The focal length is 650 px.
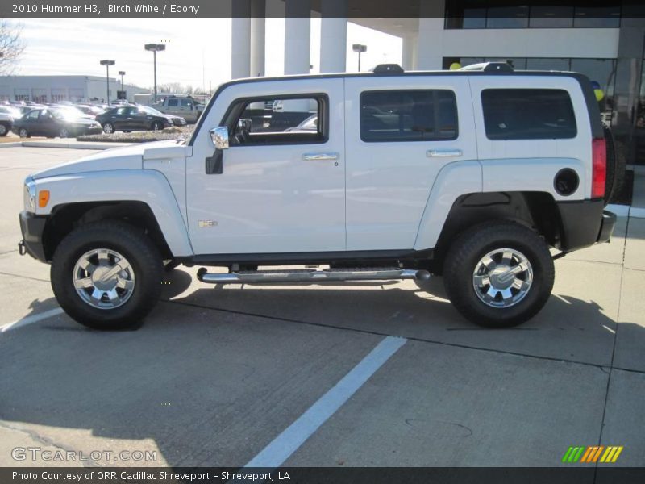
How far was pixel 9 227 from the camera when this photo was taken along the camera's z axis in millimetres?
9711

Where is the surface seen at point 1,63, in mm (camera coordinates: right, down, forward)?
(-17271, -9600, 35188)

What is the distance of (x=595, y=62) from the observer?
18.6 m

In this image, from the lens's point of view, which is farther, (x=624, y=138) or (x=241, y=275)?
(x=624, y=138)

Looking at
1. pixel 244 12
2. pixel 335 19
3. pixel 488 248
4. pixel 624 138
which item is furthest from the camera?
pixel 244 12

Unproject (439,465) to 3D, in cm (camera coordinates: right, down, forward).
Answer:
(63, 120, 352)

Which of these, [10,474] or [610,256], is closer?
[10,474]

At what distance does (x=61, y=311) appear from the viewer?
6.08 meters

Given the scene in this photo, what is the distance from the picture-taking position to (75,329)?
5648 millimetres

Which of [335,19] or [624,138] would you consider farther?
[335,19]

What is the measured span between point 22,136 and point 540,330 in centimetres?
3030

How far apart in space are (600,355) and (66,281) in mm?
4351

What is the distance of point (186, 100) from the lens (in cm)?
4053

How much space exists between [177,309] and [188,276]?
1149 millimetres

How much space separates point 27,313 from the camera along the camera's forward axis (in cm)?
602

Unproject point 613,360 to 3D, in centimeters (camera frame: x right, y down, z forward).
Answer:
(221, 90, 498)

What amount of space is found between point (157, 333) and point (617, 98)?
54.1ft

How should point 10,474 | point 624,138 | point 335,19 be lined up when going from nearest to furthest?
point 10,474, point 624,138, point 335,19

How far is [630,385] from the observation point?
4.53 m

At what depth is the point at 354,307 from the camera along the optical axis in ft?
20.6

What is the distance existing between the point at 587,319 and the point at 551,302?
1.87 ft

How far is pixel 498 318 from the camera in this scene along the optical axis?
561 centimetres

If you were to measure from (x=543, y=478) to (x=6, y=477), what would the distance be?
279cm
